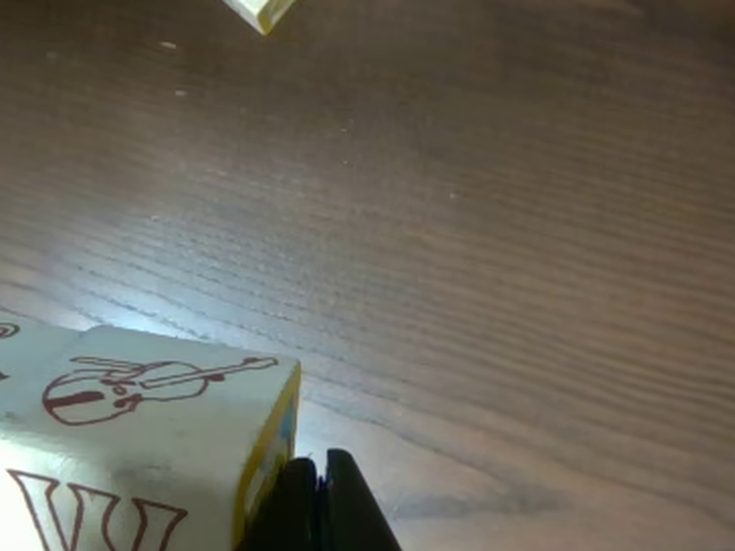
Along the camera's viewing axis, the spot at x=582, y=126 is 24.4 cm out.
The camera is separated from the spot at x=140, y=57 by 23.2 cm.
A straight line from the spot at x=461, y=85 to the spot at x=138, y=465 would be 19.9 cm long.
The range from the camera to the spot at x=461, y=85 is 24.0 cm.
